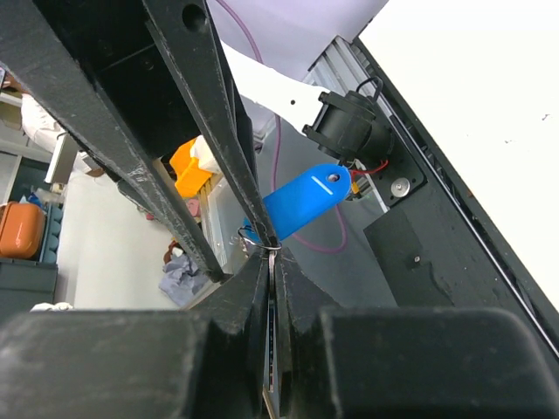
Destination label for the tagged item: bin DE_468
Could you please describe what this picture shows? A black gripper holds a small item with a blue tag in front of a tilted view of a cluttered workspace, with a white surface and a black mechanical part with wires nearby.
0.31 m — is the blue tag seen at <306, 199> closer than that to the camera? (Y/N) Y.
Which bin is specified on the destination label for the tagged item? Bin DE_468.
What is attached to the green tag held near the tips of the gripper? The tag is blue, not green.
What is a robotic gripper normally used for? It is normally used for grasping and moving objects.
